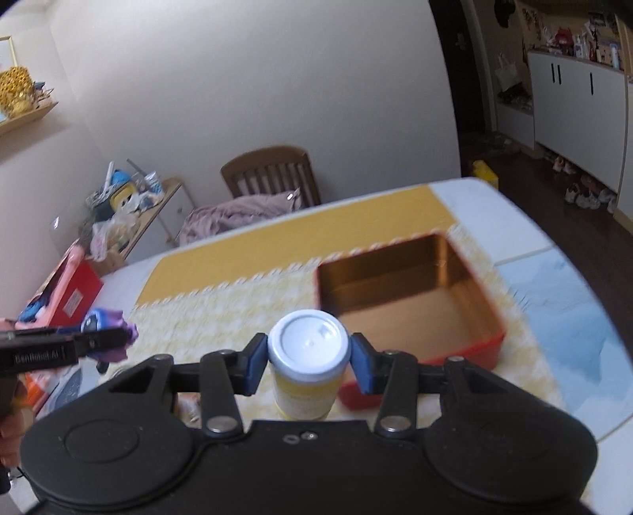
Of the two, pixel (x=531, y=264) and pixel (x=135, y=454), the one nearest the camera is pixel (x=135, y=454).
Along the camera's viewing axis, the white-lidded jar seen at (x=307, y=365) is 11.6 centimetres out.
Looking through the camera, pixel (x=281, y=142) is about 117.0 centimetres away.
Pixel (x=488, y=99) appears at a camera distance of 214.4 centimetres.
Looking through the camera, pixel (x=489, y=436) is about 4.6 centimetres away.
